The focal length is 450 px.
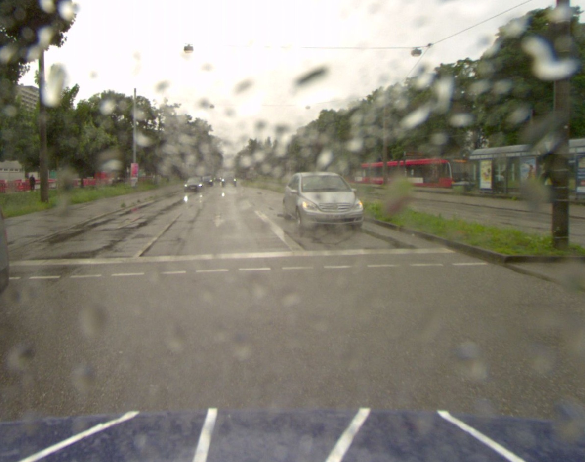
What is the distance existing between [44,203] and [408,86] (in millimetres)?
73629

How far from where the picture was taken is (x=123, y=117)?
67.0 m

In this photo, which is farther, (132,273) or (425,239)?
(425,239)

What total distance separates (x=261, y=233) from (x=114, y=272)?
5.44 meters

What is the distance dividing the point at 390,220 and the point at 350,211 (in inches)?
77.5

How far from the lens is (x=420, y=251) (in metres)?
10.1

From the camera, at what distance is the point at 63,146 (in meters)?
21.8

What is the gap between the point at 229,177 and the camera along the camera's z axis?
59.5 m

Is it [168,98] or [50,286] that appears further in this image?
[168,98]

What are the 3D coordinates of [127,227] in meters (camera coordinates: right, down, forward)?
(-5.61, -0.08, 14.46)

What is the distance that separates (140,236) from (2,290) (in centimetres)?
802

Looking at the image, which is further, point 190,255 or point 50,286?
point 190,255

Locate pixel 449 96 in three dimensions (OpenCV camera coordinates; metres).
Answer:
(21.56, -19.46, 67.66)

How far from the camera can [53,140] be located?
2209 centimetres

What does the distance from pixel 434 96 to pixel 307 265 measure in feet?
206

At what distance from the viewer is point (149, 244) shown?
1112 cm

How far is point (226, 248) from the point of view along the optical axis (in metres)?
10.2

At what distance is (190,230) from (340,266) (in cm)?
638

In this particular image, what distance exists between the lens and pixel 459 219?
13.4 m

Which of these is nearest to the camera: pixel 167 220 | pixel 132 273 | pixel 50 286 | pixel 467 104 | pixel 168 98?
pixel 50 286

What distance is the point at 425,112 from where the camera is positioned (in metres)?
68.1

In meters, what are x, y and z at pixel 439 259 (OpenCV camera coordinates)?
(2.63, 0.48, 9.16)

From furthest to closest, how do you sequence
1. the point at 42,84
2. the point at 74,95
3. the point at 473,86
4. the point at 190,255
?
1. the point at 473,86
2. the point at 74,95
3. the point at 42,84
4. the point at 190,255
